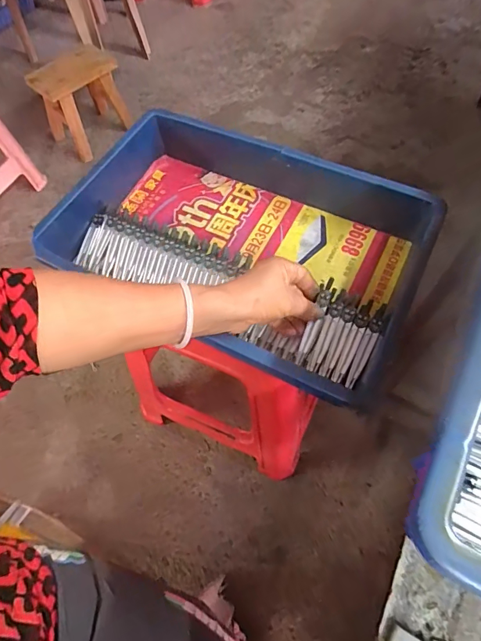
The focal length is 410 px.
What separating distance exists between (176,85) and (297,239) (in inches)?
48.34

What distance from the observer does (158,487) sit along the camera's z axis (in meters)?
0.853

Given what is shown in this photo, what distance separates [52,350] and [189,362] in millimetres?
657

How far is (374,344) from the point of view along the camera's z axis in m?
0.443

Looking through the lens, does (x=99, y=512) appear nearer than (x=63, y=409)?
Yes

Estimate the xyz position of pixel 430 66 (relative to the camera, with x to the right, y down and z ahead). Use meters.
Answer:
(0.683, -0.915, 1.474)

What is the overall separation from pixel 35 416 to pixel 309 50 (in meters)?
1.617

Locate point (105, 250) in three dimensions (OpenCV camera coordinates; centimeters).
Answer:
(-17.7, -9.2, 53.8)

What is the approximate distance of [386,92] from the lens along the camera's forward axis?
1.463 metres

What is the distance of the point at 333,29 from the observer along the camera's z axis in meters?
1.637

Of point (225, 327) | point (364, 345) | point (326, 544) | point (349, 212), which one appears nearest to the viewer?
point (225, 327)

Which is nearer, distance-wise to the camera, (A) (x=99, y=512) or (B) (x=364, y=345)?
(B) (x=364, y=345)

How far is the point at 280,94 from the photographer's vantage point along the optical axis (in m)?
1.430

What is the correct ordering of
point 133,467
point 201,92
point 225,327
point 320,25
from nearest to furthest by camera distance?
point 225,327, point 133,467, point 201,92, point 320,25

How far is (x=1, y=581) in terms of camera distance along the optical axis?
30.8 cm

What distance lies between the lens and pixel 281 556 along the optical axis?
783mm

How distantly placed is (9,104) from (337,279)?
1.561 metres

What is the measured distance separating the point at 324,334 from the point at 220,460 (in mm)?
519

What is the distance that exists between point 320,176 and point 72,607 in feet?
1.740

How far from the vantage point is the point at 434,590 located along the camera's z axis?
0.230 metres

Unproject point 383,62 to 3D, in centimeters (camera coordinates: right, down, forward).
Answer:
(52.8, -95.3, 151.2)

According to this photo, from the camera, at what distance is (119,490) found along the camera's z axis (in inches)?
33.37

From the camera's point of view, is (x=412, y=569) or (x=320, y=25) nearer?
(x=412, y=569)
